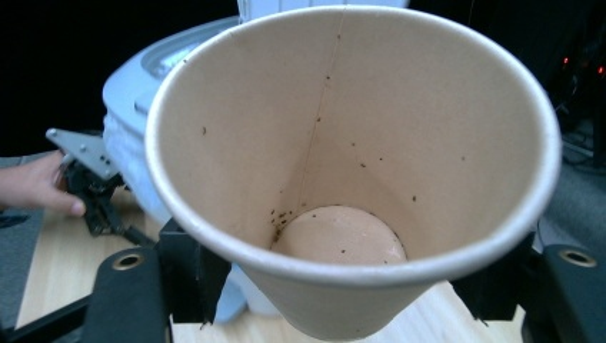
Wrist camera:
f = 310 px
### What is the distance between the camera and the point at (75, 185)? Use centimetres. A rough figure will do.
36 centimetres

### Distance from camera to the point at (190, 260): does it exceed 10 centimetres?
no

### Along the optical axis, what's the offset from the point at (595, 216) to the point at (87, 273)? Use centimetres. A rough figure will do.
-91 centimetres

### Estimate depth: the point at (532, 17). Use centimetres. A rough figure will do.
128 centimetres

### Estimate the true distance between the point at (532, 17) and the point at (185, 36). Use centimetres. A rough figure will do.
155 centimetres

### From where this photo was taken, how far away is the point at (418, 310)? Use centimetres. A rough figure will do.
34 centimetres

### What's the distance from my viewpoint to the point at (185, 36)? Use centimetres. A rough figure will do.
27 centimetres

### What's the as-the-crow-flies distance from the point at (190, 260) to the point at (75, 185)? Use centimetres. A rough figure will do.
38 centimetres

